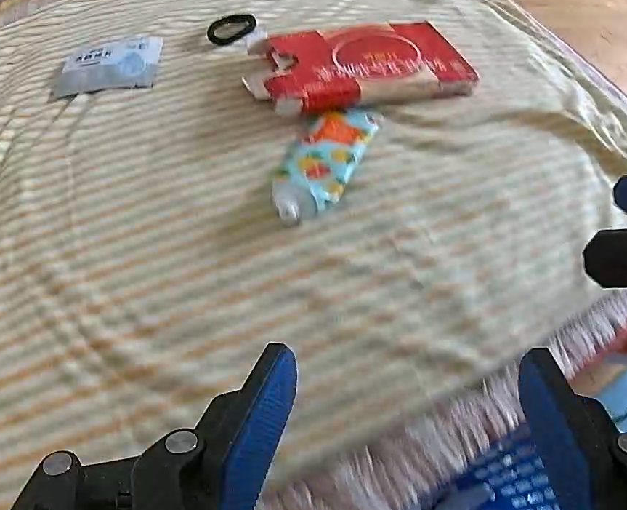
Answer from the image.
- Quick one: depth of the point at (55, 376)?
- The camera is 176 mm from the point at (55, 376).
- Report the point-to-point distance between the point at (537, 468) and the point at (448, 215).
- It comes to 224 mm.
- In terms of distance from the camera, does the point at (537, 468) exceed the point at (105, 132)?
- yep
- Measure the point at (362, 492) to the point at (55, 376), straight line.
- About 143 mm apart.
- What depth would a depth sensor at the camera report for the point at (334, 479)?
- About 165 mm.
